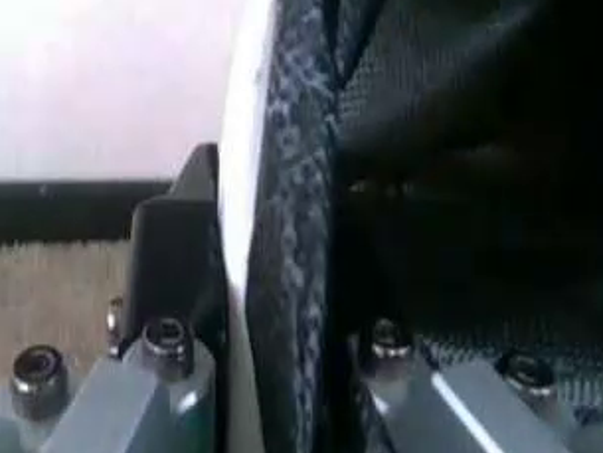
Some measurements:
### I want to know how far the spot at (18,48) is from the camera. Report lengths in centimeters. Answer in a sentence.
The distance between the lens and the spot at (18,48) is 38.0 centimeters.

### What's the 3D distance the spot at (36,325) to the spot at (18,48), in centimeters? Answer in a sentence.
Measured in 3D, the distance from the spot at (36,325) to the spot at (18,48) is 16.6 centimeters.

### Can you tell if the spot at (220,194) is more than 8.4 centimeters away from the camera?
yes

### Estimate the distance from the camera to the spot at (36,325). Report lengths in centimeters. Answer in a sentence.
The camera sees the spot at (36,325) at a depth of 46.3 centimeters.

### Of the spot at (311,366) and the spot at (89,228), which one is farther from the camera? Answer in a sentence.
Of the spot at (89,228) and the spot at (311,366), the more distant from the viewpoint is the spot at (89,228).

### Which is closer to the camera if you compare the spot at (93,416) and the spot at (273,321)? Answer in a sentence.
Of the spot at (93,416) and the spot at (273,321), nearest the camera position is the spot at (93,416).

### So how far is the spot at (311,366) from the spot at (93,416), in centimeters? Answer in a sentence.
The distance of the spot at (311,366) from the spot at (93,416) is about 3.3 centimeters.

